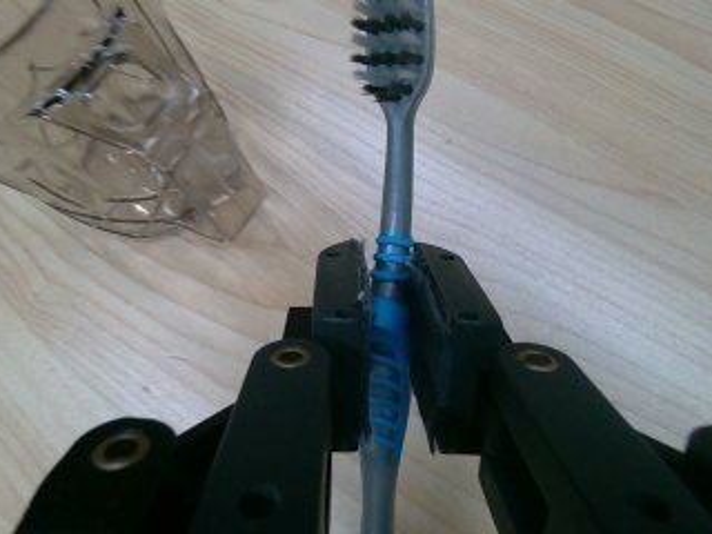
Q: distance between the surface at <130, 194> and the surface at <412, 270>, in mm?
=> approx 98 millimeters
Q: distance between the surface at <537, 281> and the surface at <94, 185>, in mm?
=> approx 146 millimeters
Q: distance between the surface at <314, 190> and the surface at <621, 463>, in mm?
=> approx 152 millimeters
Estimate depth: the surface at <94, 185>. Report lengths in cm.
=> That's 13.9 centimeters.
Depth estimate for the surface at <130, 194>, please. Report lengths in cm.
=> Close to 14.7 centimeters.
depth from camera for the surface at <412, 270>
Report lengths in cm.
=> Maybe 9.7 centimeters.
